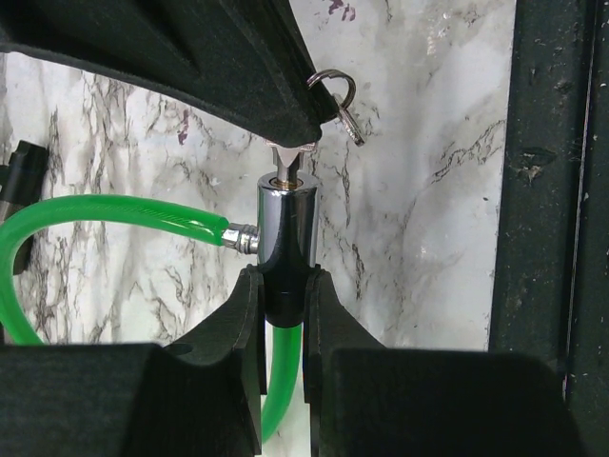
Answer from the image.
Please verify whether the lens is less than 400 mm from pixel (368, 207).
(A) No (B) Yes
B
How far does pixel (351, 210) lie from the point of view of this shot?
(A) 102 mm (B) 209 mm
B
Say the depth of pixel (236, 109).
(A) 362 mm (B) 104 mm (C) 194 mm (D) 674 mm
B
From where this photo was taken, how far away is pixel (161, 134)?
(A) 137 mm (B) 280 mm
B
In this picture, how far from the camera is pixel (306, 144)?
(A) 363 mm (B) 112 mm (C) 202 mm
B
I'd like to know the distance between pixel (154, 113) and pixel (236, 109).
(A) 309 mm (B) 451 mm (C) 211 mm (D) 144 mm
C
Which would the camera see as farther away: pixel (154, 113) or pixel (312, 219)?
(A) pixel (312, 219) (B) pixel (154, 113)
B
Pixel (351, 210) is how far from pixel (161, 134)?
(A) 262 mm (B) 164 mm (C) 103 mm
B
